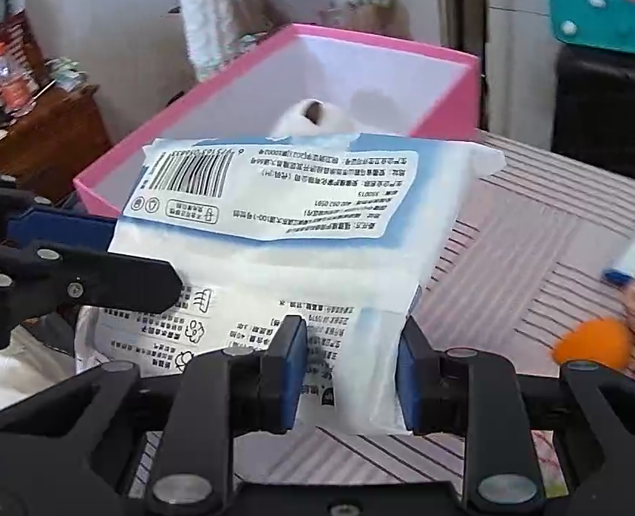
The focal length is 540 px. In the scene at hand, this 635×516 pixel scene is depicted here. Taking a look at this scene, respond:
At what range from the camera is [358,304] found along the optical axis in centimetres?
14.5

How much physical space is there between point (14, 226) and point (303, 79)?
43.1 cm

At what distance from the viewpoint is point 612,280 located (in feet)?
1.27

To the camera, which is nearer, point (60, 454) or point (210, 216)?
point (60, 454)

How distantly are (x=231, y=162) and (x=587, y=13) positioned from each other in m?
0.92

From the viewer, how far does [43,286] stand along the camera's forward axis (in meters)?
0.14

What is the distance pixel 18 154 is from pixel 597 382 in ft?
4.10

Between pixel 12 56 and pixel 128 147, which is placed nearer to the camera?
pixel 128 147

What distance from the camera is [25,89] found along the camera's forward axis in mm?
1075

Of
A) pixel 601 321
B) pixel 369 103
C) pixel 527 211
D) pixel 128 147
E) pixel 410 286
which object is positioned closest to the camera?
pixel 410 286

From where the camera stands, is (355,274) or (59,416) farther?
(355,274)

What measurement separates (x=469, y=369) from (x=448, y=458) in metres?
0.25

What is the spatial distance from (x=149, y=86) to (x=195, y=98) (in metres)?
1.35

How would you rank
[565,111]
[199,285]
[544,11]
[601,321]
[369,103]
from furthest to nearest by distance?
[544,11] > [565,111] > [369,103] > [601,321] > [199,285]

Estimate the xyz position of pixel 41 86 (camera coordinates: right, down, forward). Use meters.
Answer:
(-0.665, -0.392, 1.151)

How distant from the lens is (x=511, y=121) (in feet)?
4.29

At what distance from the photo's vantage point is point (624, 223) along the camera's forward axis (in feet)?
1.40

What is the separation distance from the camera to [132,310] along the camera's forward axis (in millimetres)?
175

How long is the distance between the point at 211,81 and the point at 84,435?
44.1 cm

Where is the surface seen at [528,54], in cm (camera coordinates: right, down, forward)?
(48.8, -46.5, 114.6)

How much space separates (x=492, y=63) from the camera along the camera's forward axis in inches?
47.99

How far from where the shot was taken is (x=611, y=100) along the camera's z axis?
881 mm

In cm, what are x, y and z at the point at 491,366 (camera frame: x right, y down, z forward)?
(3.1, 2.0, 9.5)
